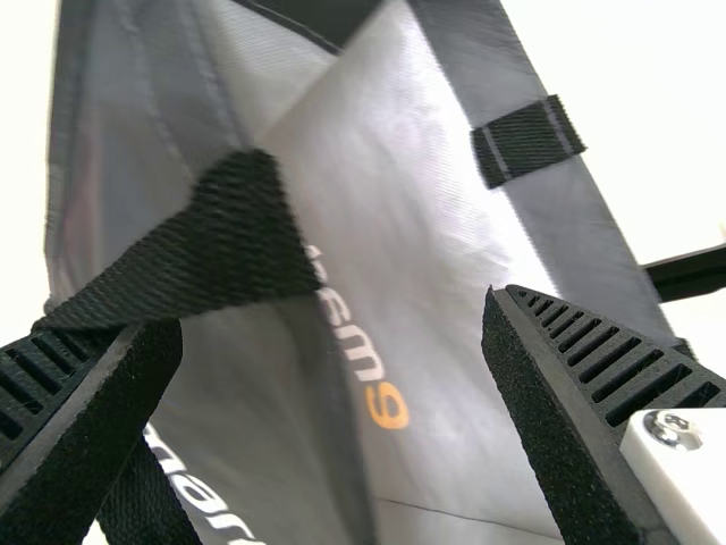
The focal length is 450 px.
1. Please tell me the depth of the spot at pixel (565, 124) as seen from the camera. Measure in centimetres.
17.0 cm
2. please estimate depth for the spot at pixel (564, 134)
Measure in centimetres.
17.0 cm
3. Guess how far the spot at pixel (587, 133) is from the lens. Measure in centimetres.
47.1 cm
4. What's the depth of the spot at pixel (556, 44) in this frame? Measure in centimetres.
45.8 cm
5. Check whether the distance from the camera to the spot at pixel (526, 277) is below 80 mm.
no
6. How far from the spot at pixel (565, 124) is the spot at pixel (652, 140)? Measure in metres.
0.338 m
